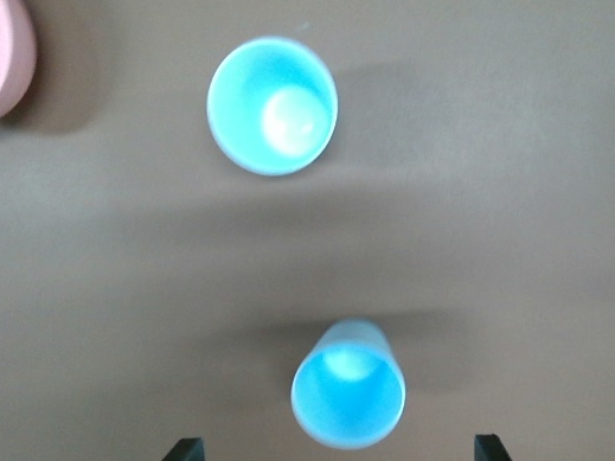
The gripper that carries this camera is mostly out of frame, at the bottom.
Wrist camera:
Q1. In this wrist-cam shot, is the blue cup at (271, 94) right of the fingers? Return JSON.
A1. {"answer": false}

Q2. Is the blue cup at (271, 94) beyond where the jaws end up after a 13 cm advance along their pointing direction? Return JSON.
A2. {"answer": true}

